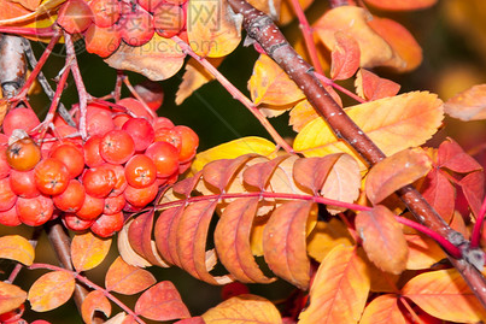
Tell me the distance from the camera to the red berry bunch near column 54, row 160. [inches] 15.8
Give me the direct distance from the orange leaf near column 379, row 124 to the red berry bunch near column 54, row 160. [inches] 3.9
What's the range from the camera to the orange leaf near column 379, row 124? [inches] 16.5
